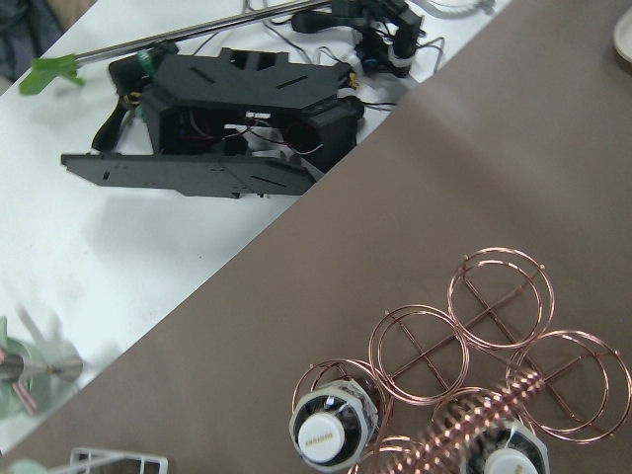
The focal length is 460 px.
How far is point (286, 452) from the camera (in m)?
0.528
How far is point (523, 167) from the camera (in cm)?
52.8
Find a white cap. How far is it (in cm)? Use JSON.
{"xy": [321, 434], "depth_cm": 30.8}
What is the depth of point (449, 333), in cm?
51.0
